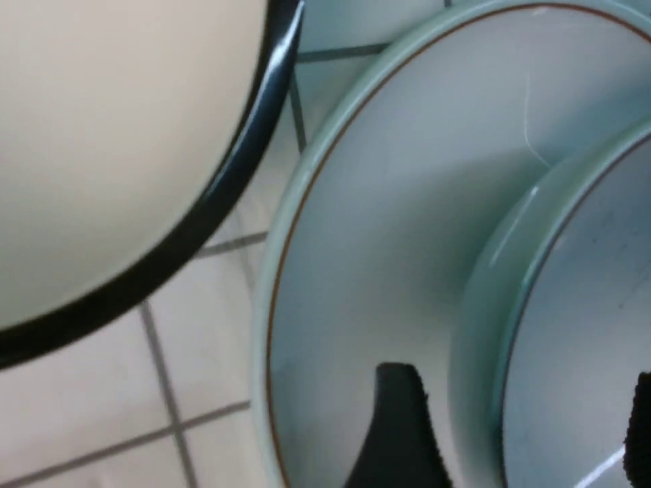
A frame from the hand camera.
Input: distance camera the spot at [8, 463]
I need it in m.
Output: 0.123 m.
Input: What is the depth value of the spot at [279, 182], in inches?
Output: 5.5 in.
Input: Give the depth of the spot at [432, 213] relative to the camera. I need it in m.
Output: 0.154 m.
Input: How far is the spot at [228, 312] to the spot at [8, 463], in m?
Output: 0.054 m.
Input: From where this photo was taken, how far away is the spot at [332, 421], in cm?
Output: 14.5 cm.
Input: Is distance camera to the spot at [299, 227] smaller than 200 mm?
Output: Yes.
